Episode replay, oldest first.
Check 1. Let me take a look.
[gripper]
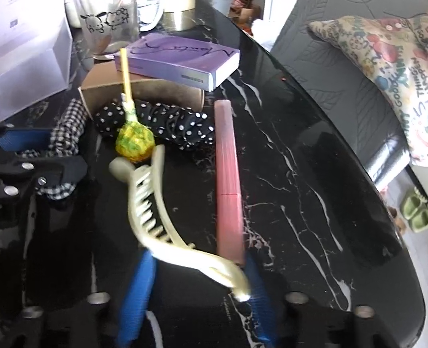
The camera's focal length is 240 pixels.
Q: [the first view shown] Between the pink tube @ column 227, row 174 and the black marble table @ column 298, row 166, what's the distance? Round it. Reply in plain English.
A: The distance of the pink tube @ column 227, row 174 from the black marble table @ column 298, row 166 is about 0.06 meters.
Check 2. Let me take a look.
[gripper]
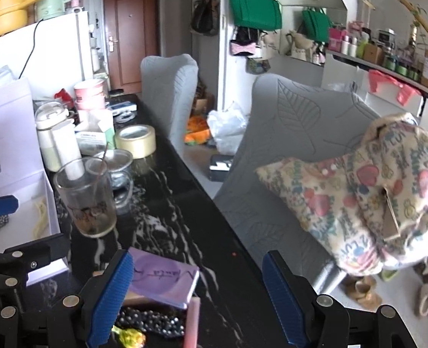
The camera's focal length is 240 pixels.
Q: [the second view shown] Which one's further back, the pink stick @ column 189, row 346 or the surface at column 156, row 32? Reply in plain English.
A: As for the pink stick @ column 189, row 346 and the surface at column 156, row 32, the farther away is the surface at column 156, row 32.
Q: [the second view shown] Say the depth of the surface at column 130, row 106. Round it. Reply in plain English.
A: The estimated depth of the surface at column 130, row 106 from the camera is 0.81 meters.
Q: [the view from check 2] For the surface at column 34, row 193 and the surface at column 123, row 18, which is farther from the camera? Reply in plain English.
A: Of the surface at column 34, row 193 and the surface at column 123, row 18, the more distant from the viewpoint is the surface at column 123, row 18.
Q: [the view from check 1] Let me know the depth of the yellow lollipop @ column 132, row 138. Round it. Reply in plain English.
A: The depth of the yellow lollipop @ column 132, row 138 is 0.14 meters.
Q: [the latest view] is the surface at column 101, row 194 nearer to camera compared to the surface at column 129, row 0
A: yes
